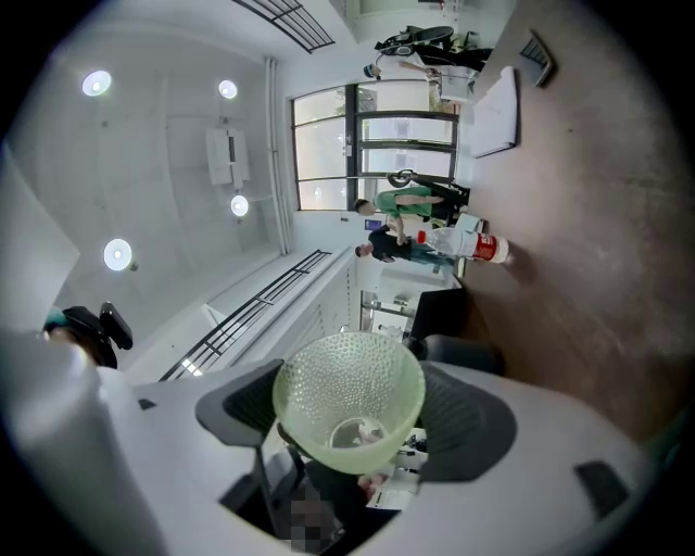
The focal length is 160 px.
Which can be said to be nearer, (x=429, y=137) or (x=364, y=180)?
(x=429, y=137)

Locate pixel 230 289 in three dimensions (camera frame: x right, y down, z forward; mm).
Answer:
(-2963, 189, 3566)

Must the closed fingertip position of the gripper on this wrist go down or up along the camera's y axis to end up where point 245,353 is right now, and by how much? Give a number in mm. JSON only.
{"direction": "down", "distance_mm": 847}

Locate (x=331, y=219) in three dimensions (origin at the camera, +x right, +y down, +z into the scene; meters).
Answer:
(-0.490, -1.722, 4.364)

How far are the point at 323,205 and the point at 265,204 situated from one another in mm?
1847

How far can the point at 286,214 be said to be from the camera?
4.571 meters

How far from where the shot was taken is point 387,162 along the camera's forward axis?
3.472 metres

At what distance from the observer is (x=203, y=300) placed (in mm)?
3155

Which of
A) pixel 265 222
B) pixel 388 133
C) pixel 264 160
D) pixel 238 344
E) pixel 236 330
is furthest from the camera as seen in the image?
pixel 265 222

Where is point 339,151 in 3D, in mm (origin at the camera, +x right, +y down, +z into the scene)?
(-263, -3412, 3611)

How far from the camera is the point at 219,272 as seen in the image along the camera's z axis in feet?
12.415

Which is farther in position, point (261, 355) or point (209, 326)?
point (209, 326)

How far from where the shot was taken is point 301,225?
4.751 m

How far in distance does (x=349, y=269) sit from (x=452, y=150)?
396.9 cm

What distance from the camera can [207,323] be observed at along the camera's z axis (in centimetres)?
327.4

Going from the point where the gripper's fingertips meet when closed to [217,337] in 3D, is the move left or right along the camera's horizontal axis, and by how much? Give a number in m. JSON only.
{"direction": "left", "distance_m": 2.239}

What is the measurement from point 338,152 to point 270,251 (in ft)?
11.474

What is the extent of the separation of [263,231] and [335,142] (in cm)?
348.8

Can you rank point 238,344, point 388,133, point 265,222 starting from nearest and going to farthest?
point 238,344, point 388,133, point 265,222

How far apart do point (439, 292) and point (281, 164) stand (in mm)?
5304

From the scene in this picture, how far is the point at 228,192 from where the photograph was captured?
343.1 cm

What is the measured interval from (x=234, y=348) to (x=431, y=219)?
13.175 feet

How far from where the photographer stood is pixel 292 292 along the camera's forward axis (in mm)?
2693

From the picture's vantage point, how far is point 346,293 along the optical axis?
492.2cm

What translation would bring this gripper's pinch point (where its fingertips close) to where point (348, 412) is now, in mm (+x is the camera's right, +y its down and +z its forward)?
(6, 31, -18)

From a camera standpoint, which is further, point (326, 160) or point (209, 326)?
point (326, 160)

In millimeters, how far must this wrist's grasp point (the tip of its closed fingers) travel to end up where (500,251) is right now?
414
